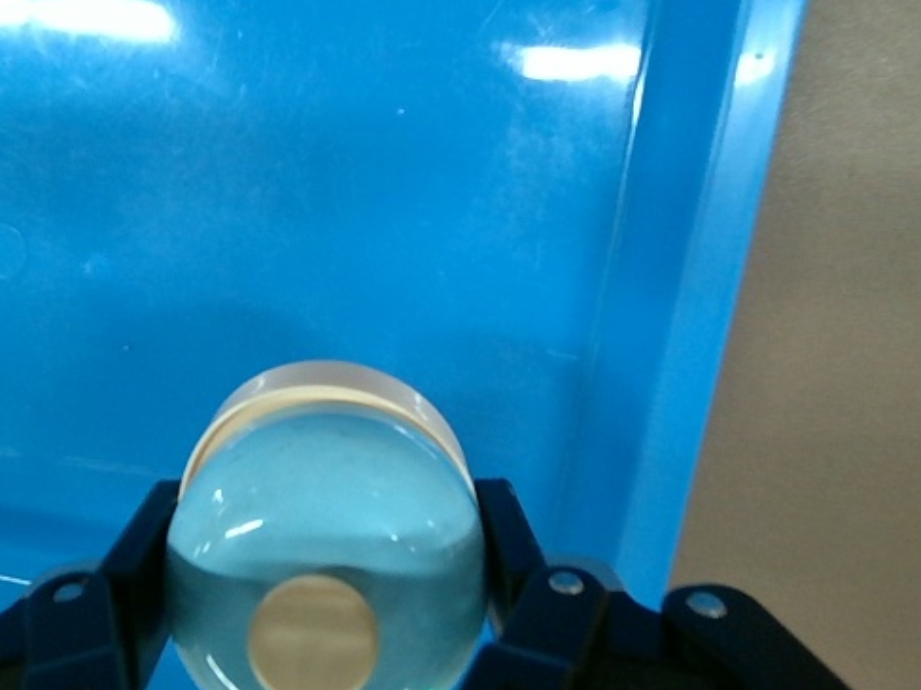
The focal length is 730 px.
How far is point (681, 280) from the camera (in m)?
0.17
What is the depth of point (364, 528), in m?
0.12
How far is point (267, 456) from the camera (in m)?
0.13
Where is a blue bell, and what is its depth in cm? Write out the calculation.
Location: (328, 530)
Edges: (169, 527), (481, 527)
Size in the image = 481 - 169 = 312 px
Real size ≈ 5.5 cm
Depth = focal length × real size / size in the image = 730 × 5.5 / 312 = 12.9 cm
